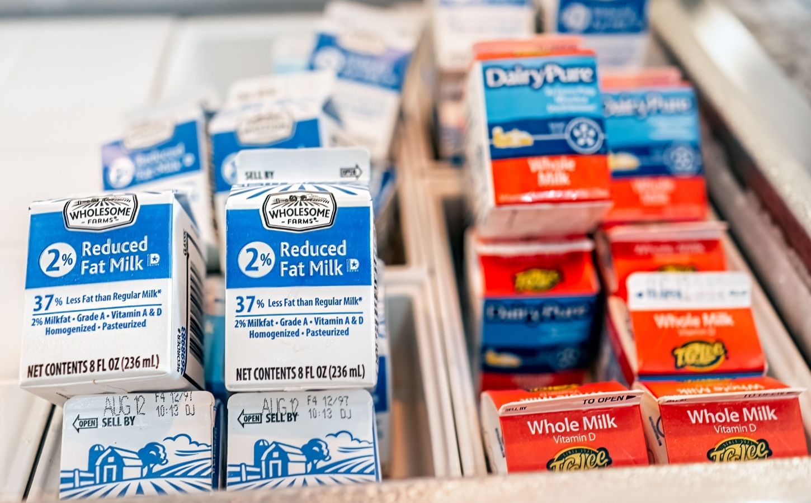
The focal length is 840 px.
> please estimate depth for the red milk carton at (564, 428)
Give it in cm. Answer in JSON.
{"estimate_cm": 37.0}
> Estimate depth: the point at (303, 172). Give it in cm. Answer in JSON.
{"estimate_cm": 38.8}
> Which one is more distant from the lens: the point at (251, 123) or the point at (639, 23)? Answer in JSON.
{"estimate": "point at (639, 23)"}
> Please report the distance between the lens and the point at (234, 375). Give it in cm. Answer in JSON.
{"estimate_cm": 34.4}
> If you stretched a string from the red milk carton at (564, 428) straight to the point at (639, 23), how long would it be, in cm? Answer in JSON.
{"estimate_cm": 30.3}
> How far from the point at (303, 172) is the point at (234, 375), in cm? Answer in JSON.
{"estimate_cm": 10.0}
